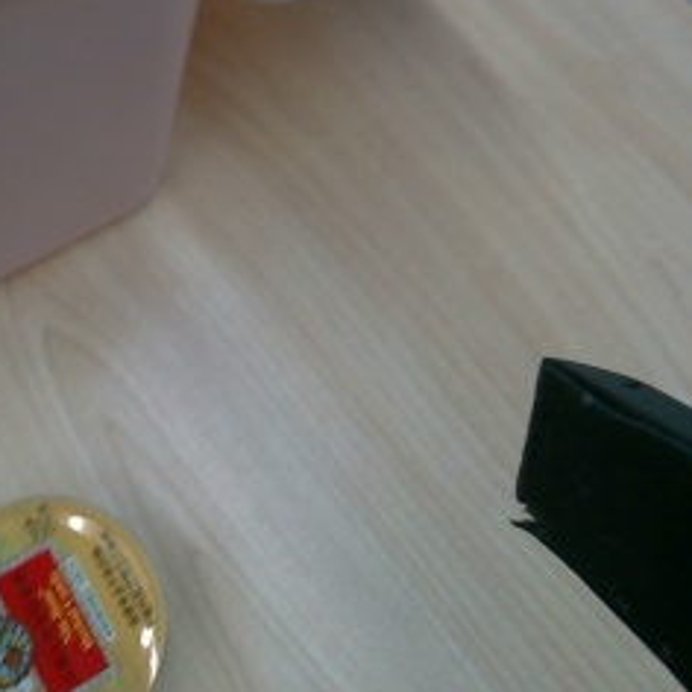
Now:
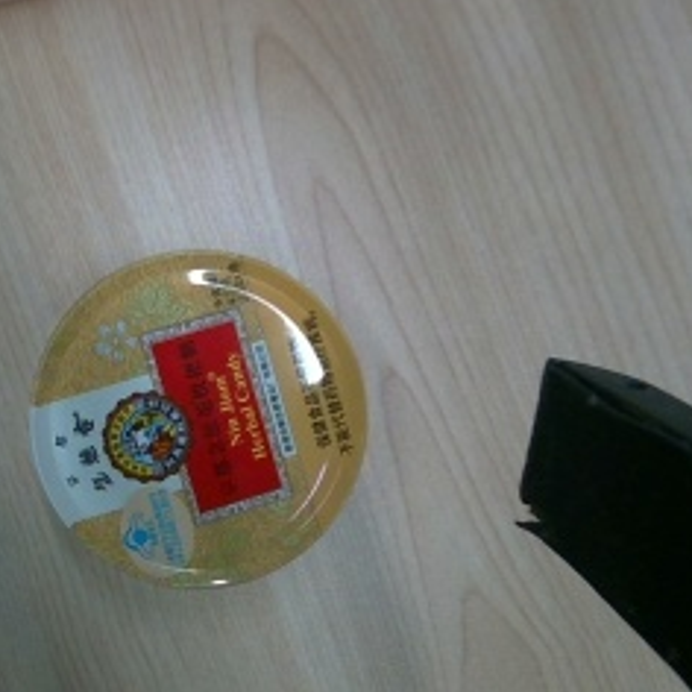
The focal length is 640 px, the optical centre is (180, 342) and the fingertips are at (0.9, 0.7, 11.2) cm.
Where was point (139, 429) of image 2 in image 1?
out of view
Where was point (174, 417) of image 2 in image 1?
[18, 632]
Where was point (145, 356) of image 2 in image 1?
out of view
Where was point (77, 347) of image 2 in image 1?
out of view
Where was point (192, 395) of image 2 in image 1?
[29, 611]
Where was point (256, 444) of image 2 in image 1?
[84, 637]
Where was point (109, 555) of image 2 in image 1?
out of view
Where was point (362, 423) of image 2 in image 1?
[158, 600]
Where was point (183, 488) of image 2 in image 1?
[35, 686]
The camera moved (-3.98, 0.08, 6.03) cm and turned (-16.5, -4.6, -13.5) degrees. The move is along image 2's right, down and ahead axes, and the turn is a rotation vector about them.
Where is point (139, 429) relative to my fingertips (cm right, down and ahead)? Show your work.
Same point in image 1: out of view, so can't triangulate
Estimated depth ~ 13.1 cm
Right of the camera = (x - centre x) * depth / focal length = (139 - 180) * 13.1 / 640 = -0.8 cm
Down from the camera = (y - centre y) * depth / focal length = (429 - 342) * 13.1 / 640 = 1.8 cm
From the fingertips = (right, down, depth) - fingertips = (-0.8, 1.8, 13.1) - (0.9, 0.7, 11.2) = (-1.7, 1.1, 1.9) cm
Would closing now pinch that exact spot? maybe
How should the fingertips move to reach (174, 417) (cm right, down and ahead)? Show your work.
Same point in image 1: (18, 632)
Lens distortion: small
With the camera's turn undone = (18, 632) rotated by (16.5, 4.6, 13.5) degrees = (45, 394)
Shift in x = 45 - 174 = -129 px
Pixels from centre = 45 - 180 = -135 px
Depth = (focal length * move right - pixels from centre * move ahead) / shift = (640 * (-3.98) - (-135) * 6.03) / (-129) = (-2547.2 - (-814.05)) / (-129) = -1733.15 / (-129) = 13.4 cm
Right of the camera = (x - centre x) * depth / focal length = (174 - 180) * 13.4 / 640 = -0.1 cm
Down from the camera = (y - centre y) * depth / focal length = (417 - 342) * 13.4 / 640 = 1.6 cm
From the fingertips = (right, down, depth) - fingertips = (-0.1, 1.6, 13.4) - (0.9, 0.7, 11.2) = (-1.0, 0.9, 2.2) cm
Would closing now pinch that exact spot? no
